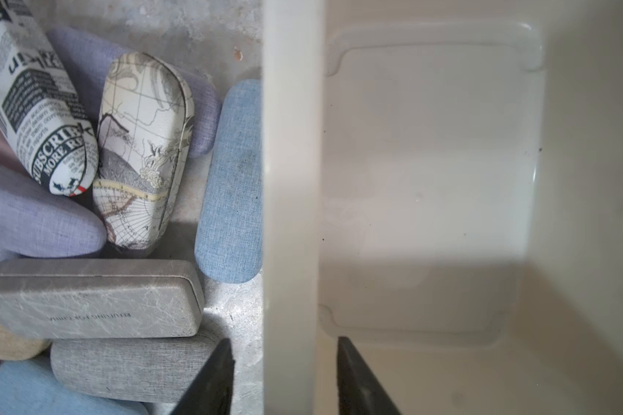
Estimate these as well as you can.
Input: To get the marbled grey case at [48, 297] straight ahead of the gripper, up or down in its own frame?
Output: In gripper coordinates, the vertical direction toward the marbled grey case at [48, 297] is down.
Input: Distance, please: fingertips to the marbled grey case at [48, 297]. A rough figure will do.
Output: The marbled grey case at [48, 297] is located 0.21m from the end effector's fingertips.
